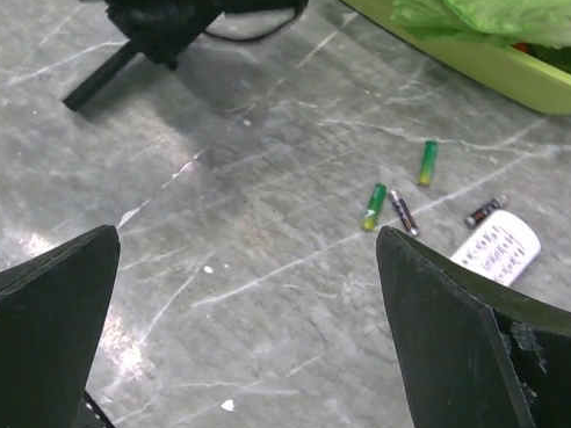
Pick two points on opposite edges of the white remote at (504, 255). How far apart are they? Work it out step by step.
Real size ~ 4.7 cm
Edges: (476, 230), (521, 271)
Apparent size = sqrt((521 - 476)**2 + (271 - 230)**2) = 61 px
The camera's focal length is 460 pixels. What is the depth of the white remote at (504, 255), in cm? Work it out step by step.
Distance = focal length * real size / apparent size = 460 * 4.7 / 61 = 35.4 cm
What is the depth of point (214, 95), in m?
0.447
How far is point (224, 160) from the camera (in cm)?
42.3
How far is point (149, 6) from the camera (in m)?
0.272
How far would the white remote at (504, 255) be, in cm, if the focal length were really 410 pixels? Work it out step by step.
Distance = focal length * real size / apparent size = 410 * 4.7 / 61 = 31.6 cm
